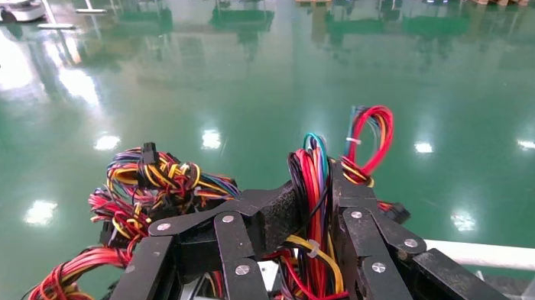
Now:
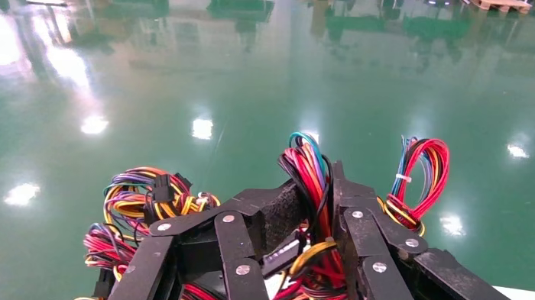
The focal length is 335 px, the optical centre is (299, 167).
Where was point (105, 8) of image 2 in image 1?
[112, 29]
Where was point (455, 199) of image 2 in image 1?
[462, 192]
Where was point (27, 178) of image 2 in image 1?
[44, 192]
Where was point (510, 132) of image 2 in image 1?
[519, 123]
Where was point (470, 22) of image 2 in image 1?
[470, 18]
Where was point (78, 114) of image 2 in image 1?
[90, 129]
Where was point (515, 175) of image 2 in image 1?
[524, 165]
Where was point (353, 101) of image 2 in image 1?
[356, 102]
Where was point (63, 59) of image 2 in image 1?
[73, 79]
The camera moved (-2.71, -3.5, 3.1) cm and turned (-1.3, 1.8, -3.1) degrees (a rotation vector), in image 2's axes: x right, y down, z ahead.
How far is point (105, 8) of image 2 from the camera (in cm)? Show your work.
Match in image 1: (112, 29)
Lens distortion: small
Without the rotation = (112, 29) rotated by (1.3, -1.8, 3.1) degrees = (104, 7)
Parallax in x = 104 − 105 = -1 px, too small to triangulate
Depth by eye ≈ 386.4 cm
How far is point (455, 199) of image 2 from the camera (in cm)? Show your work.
Match in image 1: (462, 192)
Lens distortion: small
Without the rotation = (462, 192) rotated by (1.3, -1.8, 3.1) degrees = (448, 192)
Parallax in x = 448 − 455 = -7 px, too small to triangulate
Depth by eye ≈ 183.0 cm
